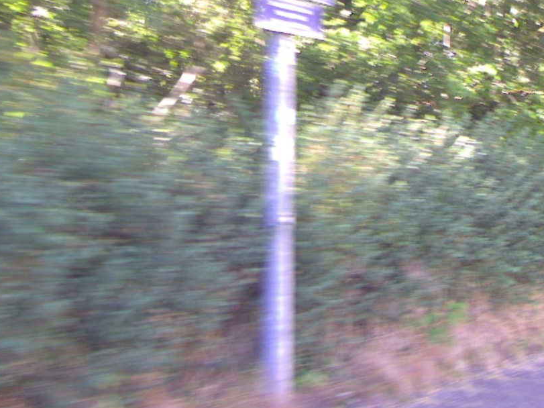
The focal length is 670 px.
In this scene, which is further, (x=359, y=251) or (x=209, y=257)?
(x=359, y=251)

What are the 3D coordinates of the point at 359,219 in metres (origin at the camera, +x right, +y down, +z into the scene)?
(0.64, 0.11, 4.91)

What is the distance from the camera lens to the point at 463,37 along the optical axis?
6823 mm

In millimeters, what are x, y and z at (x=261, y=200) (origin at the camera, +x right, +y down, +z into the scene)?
(-64, -21, 3918)

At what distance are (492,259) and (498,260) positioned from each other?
0.22 ft

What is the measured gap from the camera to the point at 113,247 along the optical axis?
12.1 ft

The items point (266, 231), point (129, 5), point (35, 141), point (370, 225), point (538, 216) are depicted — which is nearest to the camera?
point (35, 141)

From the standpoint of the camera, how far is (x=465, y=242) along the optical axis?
5.45m

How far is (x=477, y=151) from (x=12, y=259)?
3.75m

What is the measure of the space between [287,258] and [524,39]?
474 cm

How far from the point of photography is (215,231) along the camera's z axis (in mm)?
4026

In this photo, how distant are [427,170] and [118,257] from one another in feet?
8.33

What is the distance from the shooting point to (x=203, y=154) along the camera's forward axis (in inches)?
170

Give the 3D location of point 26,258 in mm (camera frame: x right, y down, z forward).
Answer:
(-1172, 246, 3156)

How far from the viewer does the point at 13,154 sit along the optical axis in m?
3.30

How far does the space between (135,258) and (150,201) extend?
20.3 inches

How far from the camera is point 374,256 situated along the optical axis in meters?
5.03

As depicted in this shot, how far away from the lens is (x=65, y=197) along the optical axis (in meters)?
3.28

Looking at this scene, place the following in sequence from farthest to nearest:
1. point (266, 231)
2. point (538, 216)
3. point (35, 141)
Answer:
1. point (538, 216)
2. point (266, 231)
3. point (35, 141)

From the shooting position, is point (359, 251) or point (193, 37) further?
point (193, 37)

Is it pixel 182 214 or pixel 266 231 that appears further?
pixel 266 231

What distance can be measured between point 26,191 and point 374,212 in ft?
8.50

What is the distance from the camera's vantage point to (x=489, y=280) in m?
6.17
